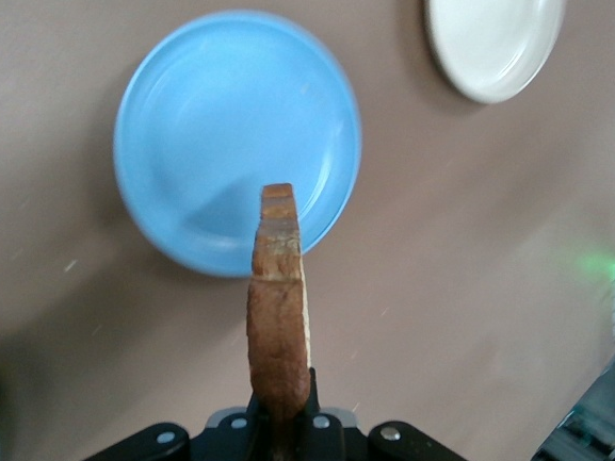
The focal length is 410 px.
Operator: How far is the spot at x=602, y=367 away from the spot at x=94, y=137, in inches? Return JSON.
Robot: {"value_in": 38.3}
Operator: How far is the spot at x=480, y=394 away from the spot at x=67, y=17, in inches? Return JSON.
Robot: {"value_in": 26.4}
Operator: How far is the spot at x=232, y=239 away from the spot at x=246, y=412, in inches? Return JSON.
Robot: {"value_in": 8.9}
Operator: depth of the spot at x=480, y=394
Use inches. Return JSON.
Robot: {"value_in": 24.4}
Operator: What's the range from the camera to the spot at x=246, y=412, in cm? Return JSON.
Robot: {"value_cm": 12.4}
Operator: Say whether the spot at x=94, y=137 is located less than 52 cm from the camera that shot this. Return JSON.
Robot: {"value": true}
